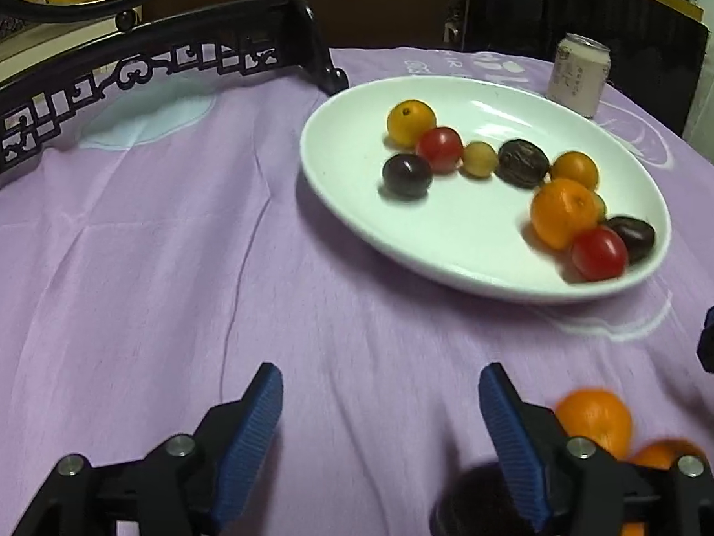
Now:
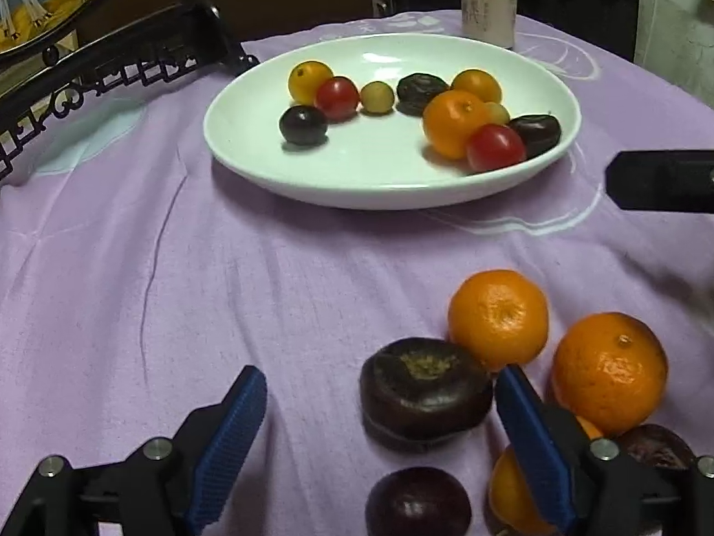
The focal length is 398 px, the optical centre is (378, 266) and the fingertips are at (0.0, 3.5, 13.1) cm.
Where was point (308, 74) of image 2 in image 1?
[413, 115]
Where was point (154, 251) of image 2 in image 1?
[235, 286]
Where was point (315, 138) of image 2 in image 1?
[416, 192]
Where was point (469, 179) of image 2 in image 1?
[577, 286]
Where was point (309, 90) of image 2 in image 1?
[411, 134]
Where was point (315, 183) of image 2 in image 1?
[421, 252]
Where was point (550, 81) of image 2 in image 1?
[644, 179]
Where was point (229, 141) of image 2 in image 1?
[326, 173]
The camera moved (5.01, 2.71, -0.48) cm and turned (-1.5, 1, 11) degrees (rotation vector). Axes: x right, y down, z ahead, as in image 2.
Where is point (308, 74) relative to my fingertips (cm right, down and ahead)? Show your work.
Match in image 1: (413, 115)
Lens distortion: too large to triangulate
Depth by eye ≈ 26.3 cm
Right of the camera ≈ -5.1 cm
Down from the camera ≈ -14.0 cm
From the fingertips = (right, down, depth) - fingertips = (-5.1, -14.0, 26.3) - (0.0, 3.5, 13.1) = (-5.1, -17.5, 13.2) cm
Between the fingers? no
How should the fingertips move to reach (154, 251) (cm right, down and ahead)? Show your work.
Match in image 1: (235, 286)
Lens distortion: too large to triangulate
Depth by eye ≈ 19.5 cm
Right of the camera ≈ -12.4 cm
Down from the camera ≈ -0.8 cm
From the fingertips = (right, down, depth) - fingertips = (-12.4, -0.8, 19.5) - (0.0, 3.5, 13.1) = (-12.4, -4.3, 6.4) cm
Between the fingers? no
